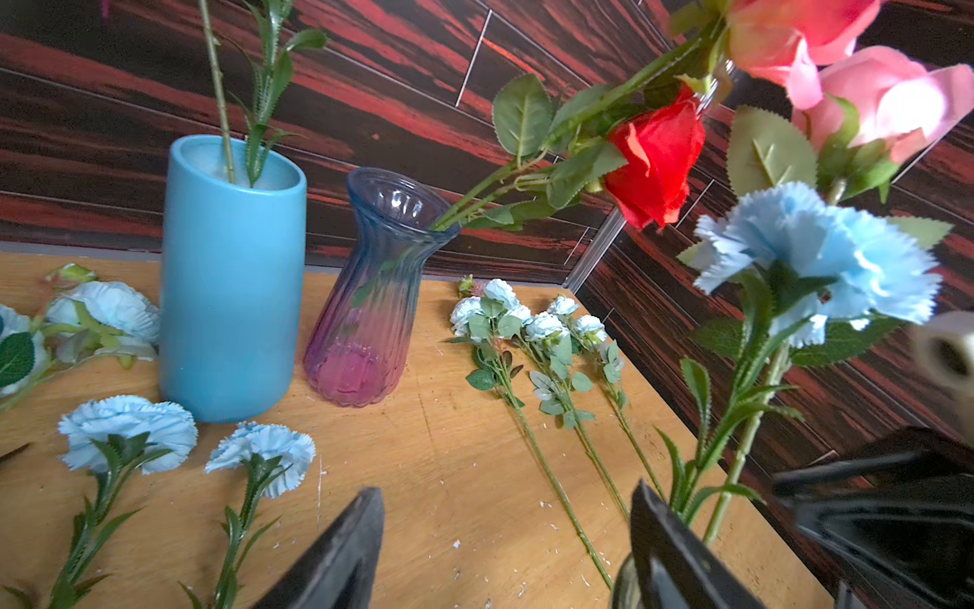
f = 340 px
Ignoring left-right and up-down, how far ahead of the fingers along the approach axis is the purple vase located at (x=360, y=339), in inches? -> about 8.5 inches
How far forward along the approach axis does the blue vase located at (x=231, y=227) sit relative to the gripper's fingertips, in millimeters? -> about 149 millimeters
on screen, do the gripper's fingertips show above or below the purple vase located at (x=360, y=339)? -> below
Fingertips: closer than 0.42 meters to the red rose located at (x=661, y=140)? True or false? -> true
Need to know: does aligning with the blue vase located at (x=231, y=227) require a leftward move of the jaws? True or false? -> true
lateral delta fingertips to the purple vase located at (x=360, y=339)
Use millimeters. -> 132 millimeters left
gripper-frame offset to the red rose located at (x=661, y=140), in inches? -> 3.4 inches right, 3.2 inches up, 5.3 inches forward
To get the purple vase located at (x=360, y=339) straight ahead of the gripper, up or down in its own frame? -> down
